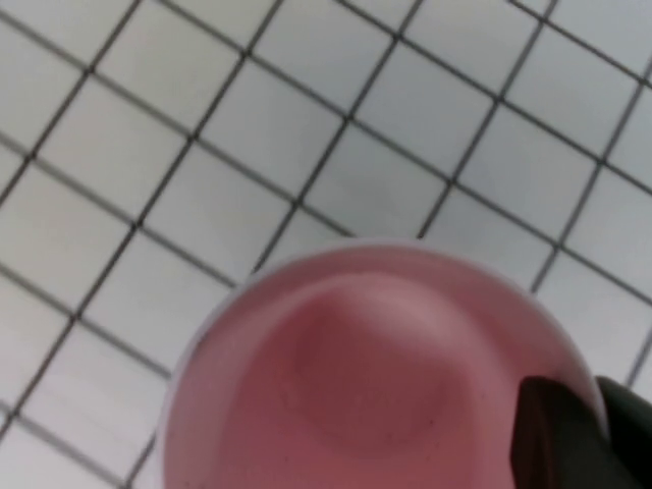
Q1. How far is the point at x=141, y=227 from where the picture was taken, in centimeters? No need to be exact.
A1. 24

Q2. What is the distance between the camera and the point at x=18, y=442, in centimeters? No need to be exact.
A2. 23

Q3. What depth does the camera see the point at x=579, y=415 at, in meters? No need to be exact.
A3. 0.10

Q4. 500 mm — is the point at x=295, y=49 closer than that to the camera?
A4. yes

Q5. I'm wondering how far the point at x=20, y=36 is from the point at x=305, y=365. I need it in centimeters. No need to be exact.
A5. 19

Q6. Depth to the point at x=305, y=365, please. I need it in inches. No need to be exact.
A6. 6

